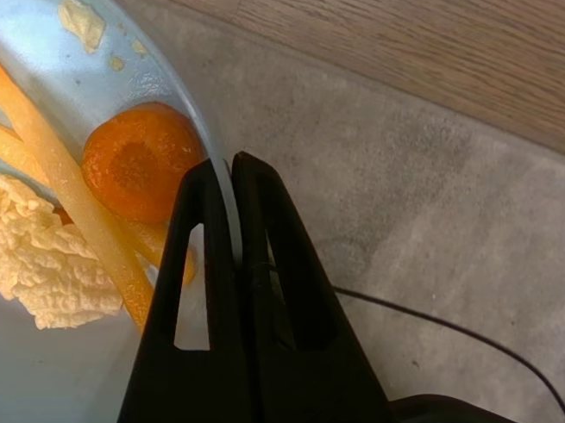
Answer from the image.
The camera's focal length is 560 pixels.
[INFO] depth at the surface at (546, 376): 81.0 centimetres.
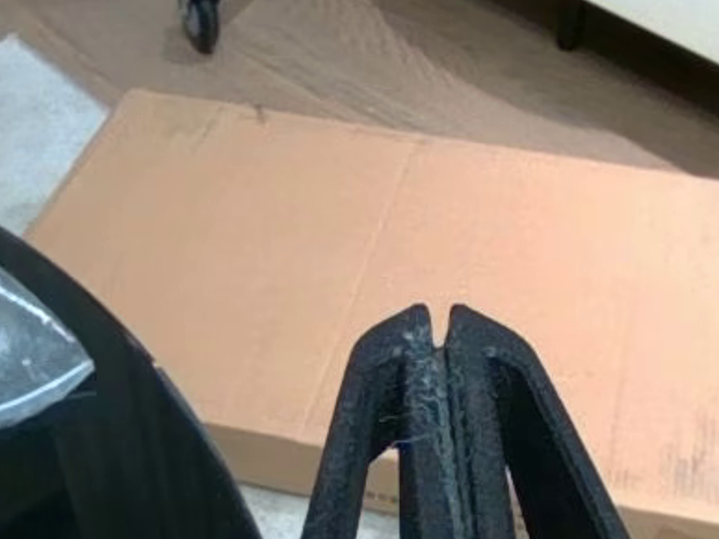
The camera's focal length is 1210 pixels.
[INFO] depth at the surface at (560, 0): 175.6 centimetres.
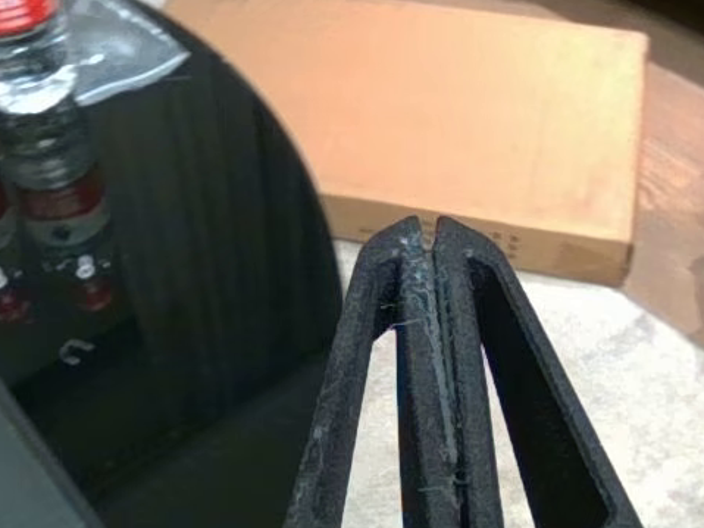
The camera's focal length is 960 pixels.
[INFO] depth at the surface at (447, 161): 119.9 centimetres.
